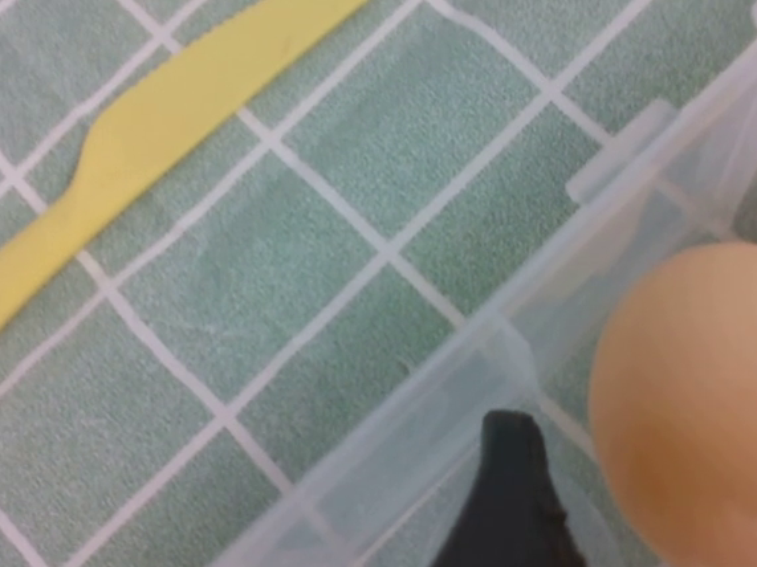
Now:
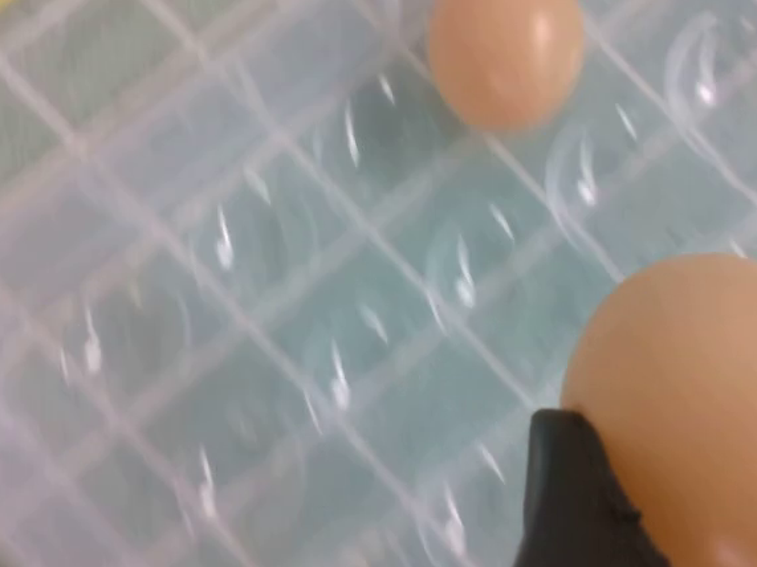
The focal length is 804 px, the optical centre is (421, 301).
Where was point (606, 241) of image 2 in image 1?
out of view
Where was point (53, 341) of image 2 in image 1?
out of view
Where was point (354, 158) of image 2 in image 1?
hidden
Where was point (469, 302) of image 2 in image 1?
out of view
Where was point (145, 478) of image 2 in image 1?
out of view
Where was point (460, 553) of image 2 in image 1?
out of view
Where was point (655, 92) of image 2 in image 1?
out of view
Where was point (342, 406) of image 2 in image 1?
out of view
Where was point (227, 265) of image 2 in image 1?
out of view
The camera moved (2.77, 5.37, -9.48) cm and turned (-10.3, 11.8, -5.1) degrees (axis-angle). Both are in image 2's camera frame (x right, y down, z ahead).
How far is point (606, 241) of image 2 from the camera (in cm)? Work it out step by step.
In image 1: out of view, so can't triangulate
Estimated depth ≈ 26.4 cm
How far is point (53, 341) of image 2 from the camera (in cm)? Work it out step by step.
In image 1: out of view, so can't triangulate
Estimated depth ≈ 25.9 cm
